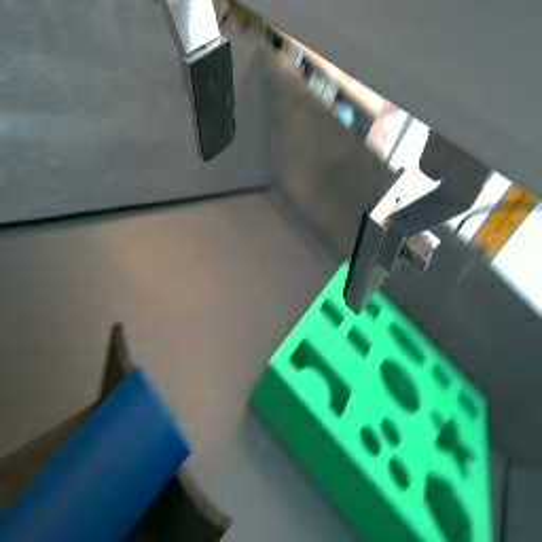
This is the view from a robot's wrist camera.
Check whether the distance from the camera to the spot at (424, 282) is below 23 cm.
No
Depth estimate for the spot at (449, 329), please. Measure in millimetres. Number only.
493
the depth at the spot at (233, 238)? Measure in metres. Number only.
0.478
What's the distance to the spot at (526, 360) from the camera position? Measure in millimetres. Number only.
449
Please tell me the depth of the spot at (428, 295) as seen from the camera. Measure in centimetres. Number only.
50.6
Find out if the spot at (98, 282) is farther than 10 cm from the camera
Yes
